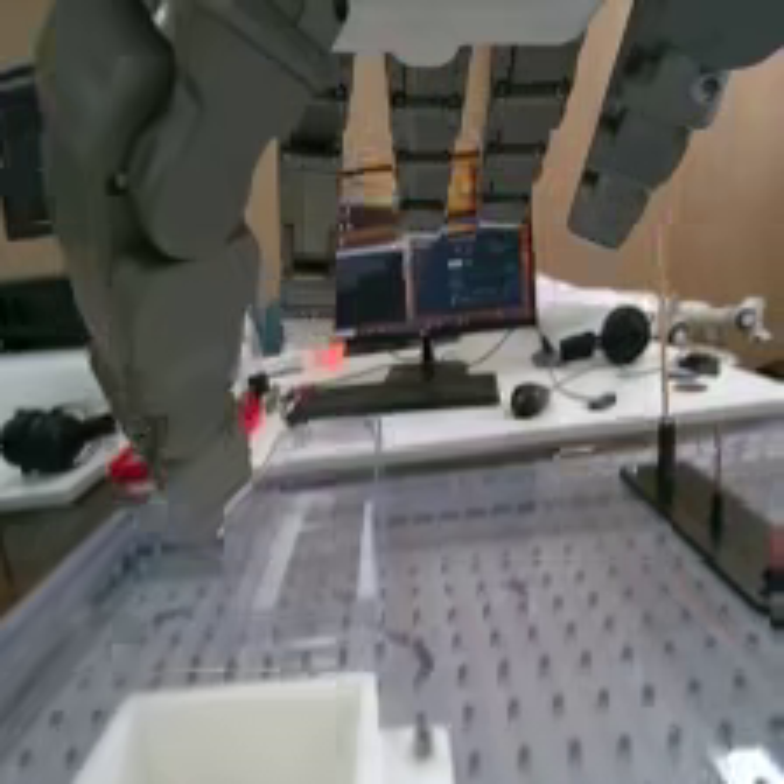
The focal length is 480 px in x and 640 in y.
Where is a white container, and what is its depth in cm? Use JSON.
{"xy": [246, 722], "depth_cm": 19.3}
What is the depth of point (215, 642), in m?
0.32
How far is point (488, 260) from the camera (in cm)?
110.0
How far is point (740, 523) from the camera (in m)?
0.36
